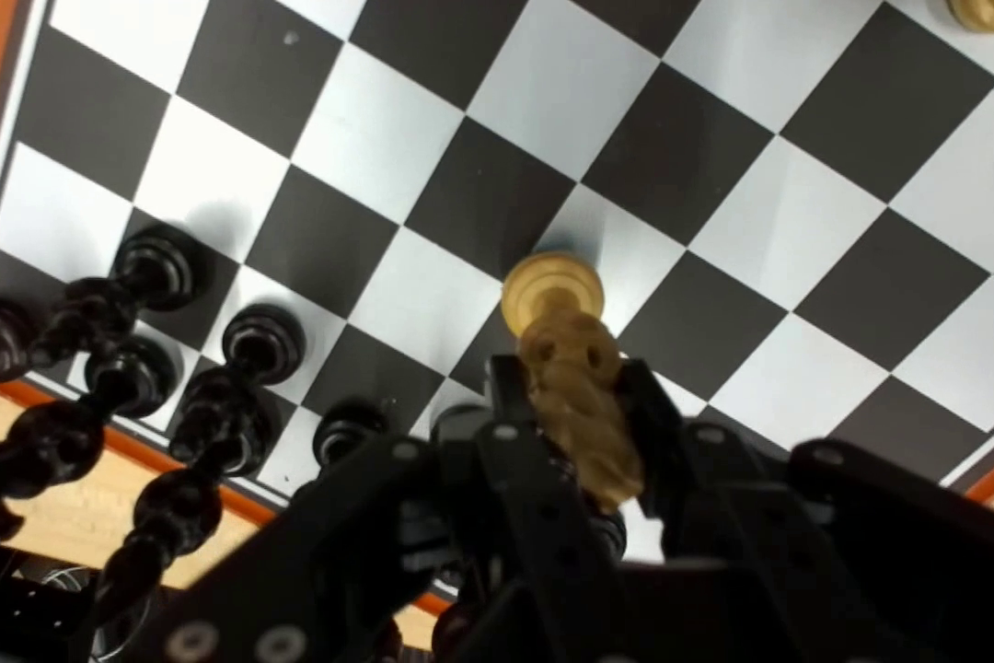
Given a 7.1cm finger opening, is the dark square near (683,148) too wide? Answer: No
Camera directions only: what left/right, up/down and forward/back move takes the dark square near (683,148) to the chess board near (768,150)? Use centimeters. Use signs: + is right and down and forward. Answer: [2.3, 0.1, -0.2]
